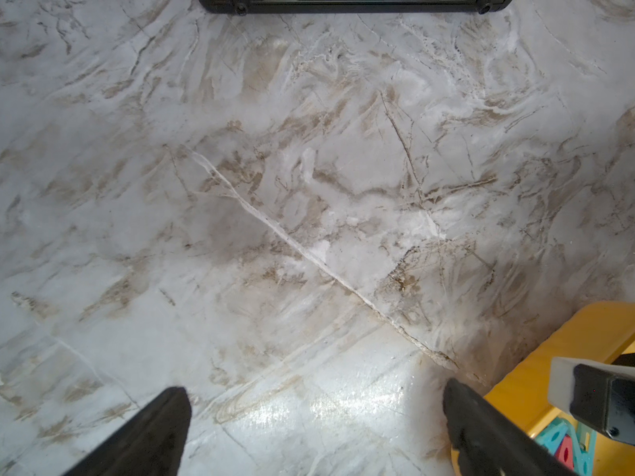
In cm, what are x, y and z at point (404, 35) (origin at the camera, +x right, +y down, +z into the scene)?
(8.4, -18.3, 26.3)

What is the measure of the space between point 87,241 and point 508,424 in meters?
0.279

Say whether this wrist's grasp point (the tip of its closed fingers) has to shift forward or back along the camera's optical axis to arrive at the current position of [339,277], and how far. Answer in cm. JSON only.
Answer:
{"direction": "forward", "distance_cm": 14.2}

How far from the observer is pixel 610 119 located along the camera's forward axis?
0.285 meters

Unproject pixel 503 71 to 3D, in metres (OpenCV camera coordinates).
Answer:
(0.187, -0.157, 0.273)

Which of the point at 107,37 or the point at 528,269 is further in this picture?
the point at 528,269

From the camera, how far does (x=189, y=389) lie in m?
0.214

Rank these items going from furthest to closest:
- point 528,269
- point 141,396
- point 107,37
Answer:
point 528,269 → point 107,37 → point 141,396

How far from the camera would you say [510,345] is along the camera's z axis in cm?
25.1

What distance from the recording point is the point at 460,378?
24.3 centimetres

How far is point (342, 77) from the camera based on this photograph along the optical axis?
0.252 meters

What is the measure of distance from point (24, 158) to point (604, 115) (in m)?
0.542

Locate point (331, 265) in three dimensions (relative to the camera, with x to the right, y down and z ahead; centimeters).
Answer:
(1.3, 2.3, 23.6)

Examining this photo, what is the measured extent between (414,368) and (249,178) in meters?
0.216

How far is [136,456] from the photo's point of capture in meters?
0.068

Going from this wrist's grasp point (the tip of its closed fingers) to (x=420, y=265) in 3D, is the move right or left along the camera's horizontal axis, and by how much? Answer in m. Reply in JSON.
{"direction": "right", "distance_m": 0.095}

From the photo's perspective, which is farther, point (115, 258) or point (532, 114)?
point (532, 114)

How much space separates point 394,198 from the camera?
248 mm

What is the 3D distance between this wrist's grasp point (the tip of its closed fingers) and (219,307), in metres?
0.152

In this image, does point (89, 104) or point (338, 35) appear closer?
point (89, 104)

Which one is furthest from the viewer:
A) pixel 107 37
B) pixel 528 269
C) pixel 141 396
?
pixel 528 269

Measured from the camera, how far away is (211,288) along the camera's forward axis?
22.2cm

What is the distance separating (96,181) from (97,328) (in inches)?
4.34

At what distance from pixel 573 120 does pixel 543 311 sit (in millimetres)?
188

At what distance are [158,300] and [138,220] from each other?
6.3 cm

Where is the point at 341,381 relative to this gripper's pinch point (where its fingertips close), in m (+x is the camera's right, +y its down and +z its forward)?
(0.020, 0.064, 0.135)

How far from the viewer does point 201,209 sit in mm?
227
